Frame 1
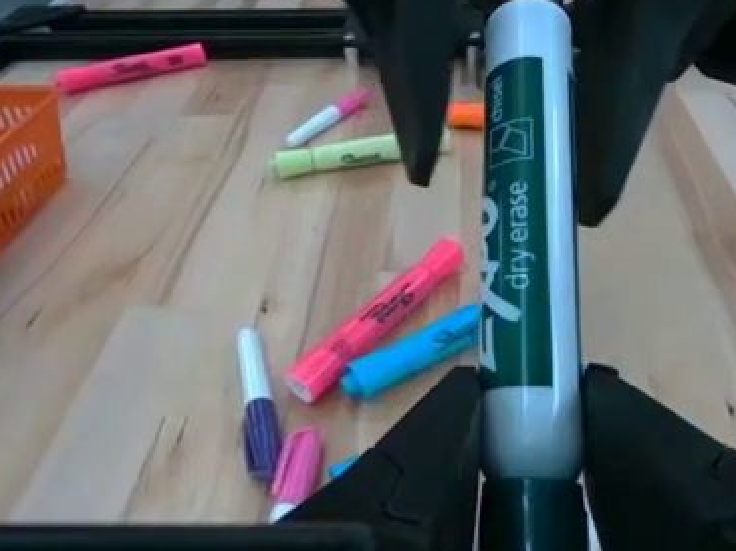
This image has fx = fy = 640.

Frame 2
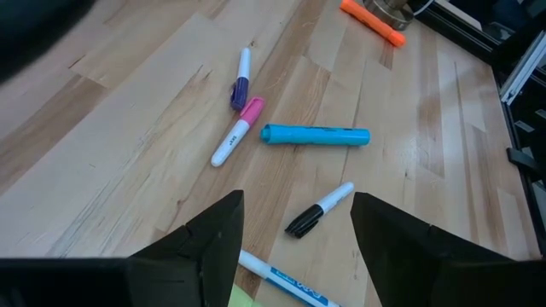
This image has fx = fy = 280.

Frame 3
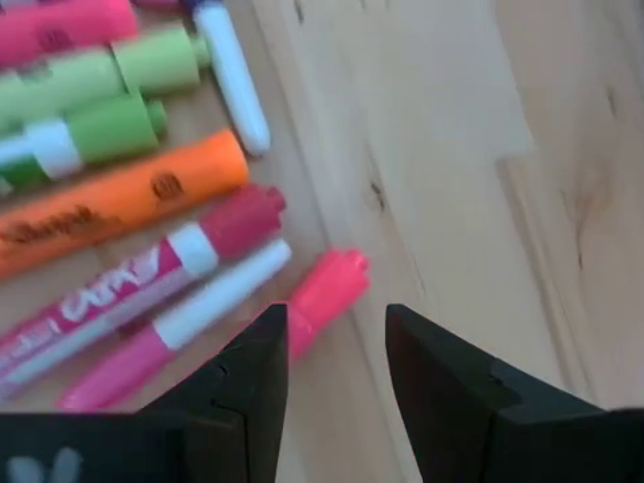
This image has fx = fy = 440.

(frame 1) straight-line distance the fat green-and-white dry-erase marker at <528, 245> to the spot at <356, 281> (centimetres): 26
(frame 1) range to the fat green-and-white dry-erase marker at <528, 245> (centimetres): 10
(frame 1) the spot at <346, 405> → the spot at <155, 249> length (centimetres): 17
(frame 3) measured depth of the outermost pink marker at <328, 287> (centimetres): 15
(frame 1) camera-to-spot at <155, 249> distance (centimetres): 40
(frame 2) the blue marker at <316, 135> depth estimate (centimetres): 27
